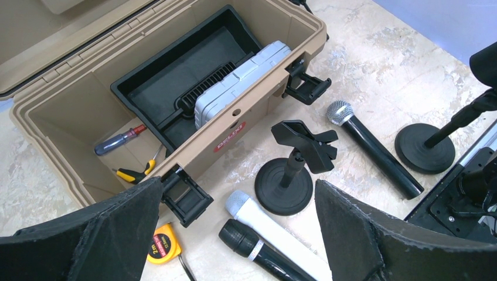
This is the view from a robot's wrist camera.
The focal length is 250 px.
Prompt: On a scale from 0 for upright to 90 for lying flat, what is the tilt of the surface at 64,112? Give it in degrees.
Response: 0 degrees

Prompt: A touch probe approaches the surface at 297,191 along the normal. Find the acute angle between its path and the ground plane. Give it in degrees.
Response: 85 degrees

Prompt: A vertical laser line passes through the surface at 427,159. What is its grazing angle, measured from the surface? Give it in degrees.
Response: 88 degrees

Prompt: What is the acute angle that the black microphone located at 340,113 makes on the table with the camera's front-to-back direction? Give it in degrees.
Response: 37 degrees

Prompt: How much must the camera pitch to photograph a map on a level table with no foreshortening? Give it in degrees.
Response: 23 degrees

